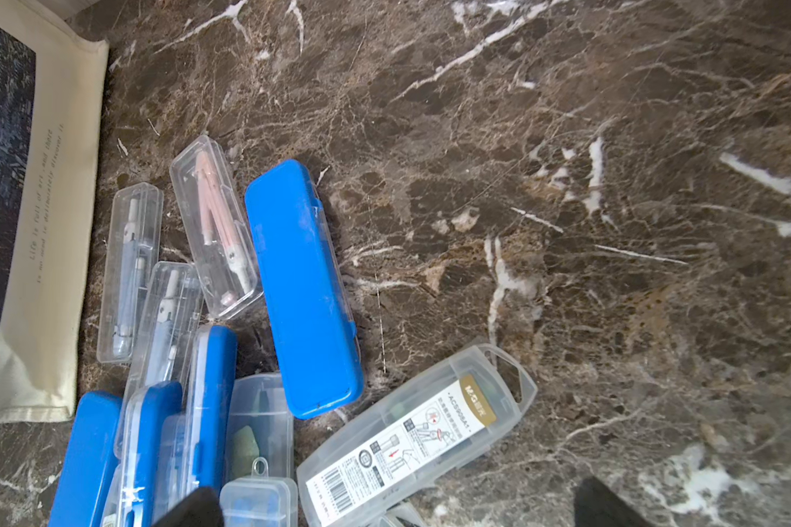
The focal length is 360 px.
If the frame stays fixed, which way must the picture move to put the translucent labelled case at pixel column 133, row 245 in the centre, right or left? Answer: right
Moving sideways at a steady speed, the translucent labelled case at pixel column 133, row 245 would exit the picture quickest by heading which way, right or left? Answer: left
